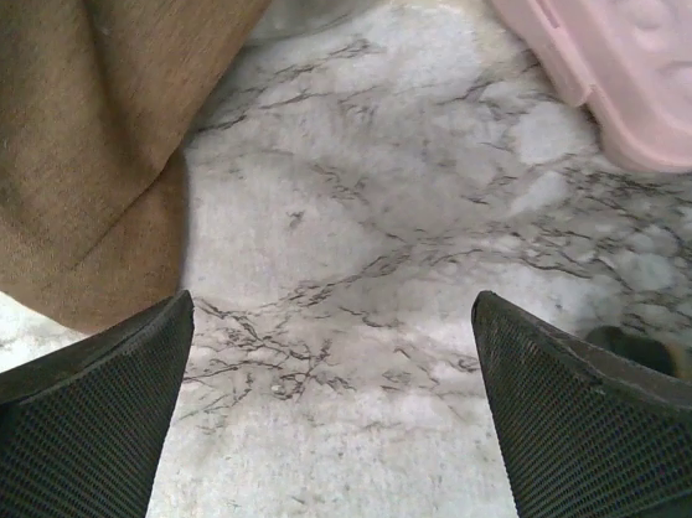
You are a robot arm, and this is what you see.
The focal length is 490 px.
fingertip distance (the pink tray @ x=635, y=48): 21.6cm
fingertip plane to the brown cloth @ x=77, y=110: 9.8cm
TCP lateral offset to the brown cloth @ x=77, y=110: 10.8cm to the left
